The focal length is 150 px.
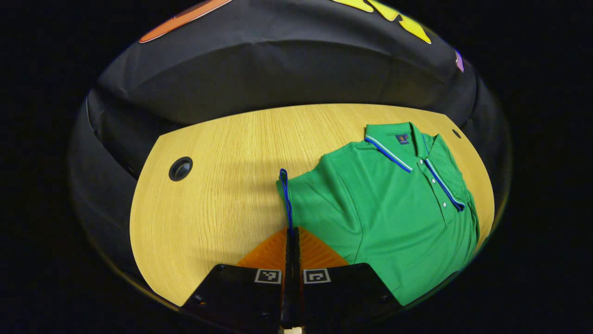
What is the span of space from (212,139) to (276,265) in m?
0.243

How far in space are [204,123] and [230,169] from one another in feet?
0.584

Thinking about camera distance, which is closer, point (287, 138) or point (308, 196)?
point (308, 196)

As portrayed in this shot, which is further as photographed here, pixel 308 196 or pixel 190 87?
pixel 190 87

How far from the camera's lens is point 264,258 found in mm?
87

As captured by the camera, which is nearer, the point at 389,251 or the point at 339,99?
the point at 389,251

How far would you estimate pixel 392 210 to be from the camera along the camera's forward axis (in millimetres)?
157

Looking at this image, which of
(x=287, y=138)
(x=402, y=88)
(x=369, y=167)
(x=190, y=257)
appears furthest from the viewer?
(x=402, y=88)

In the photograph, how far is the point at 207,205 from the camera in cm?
15.6

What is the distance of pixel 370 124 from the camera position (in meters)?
0.255

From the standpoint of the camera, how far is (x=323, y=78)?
24.7 centimetres

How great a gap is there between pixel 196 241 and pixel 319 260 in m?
0.141

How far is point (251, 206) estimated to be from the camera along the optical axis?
158 mm

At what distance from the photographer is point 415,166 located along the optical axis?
0.190 metres

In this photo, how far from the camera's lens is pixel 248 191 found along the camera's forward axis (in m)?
0.170

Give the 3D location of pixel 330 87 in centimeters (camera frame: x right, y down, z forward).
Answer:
(7.7, -20.1, 27.1)

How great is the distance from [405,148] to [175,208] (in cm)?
38.8

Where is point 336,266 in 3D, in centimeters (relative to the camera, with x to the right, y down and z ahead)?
(2.7, 7.1, 7.4)

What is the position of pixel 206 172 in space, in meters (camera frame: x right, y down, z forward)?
(-0.128, 0.004, 0.187)

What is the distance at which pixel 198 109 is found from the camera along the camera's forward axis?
0.249 metres

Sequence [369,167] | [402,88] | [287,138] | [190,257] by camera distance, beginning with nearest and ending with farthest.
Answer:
[190,257]
[369,167]
[287,138]
[402,88]

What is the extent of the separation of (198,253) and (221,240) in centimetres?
3.9

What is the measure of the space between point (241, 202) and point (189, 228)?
0.082 m
